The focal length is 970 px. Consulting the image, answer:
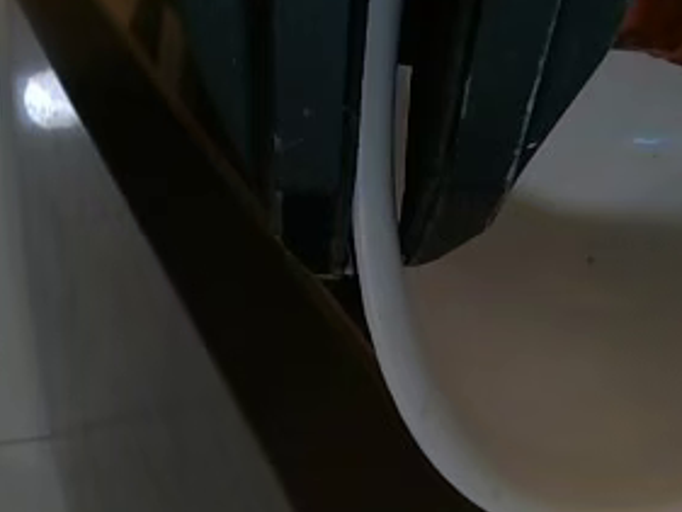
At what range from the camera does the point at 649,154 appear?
160mm

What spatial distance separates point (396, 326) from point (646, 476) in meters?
0.062

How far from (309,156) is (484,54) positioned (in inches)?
0.65

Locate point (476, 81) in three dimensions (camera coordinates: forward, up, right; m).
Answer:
(0.077, 0.013, 0.010)

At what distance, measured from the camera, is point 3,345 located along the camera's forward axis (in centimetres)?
81.1

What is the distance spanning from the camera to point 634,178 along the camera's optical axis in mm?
160

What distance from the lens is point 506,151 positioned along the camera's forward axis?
0.083 meters

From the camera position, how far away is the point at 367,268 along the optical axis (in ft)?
0.306

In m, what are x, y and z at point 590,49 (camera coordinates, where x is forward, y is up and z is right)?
(0.077, 0.016, 0.019)

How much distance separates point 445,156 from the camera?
0.272 ft

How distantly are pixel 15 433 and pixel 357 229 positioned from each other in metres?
0.832

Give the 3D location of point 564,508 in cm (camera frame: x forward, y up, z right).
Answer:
(12.2, -3.2, 2.9)

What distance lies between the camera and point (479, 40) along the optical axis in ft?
0.244

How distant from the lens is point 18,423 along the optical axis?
0.847 m

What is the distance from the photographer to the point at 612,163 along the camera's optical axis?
15.9 cm
